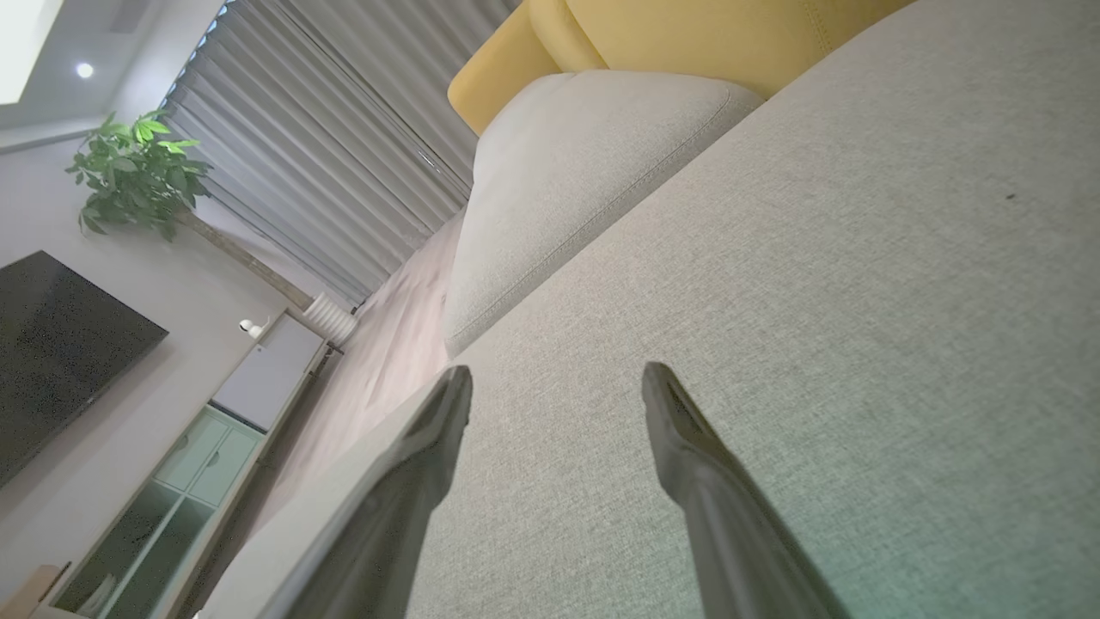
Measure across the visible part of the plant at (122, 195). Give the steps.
True span ≈ 70.6 cm
Opposite edges: (95, 231), (167, 139)
Span in pixels = √((167 − 95)² + (231 − 139)²) = 117 px
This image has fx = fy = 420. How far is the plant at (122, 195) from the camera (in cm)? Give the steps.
Distance from the camera = focal length × true span / span in pixels = 420 × 70.6 / 117 = 253.4 cm
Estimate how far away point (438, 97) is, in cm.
312.3
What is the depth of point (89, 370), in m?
1.940
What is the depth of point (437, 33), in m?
2.910
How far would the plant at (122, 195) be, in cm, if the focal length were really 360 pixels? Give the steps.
Distance from the camera = focal length × true span / span in pixels = 360 × 70.6 / 117 = 217.2 cm
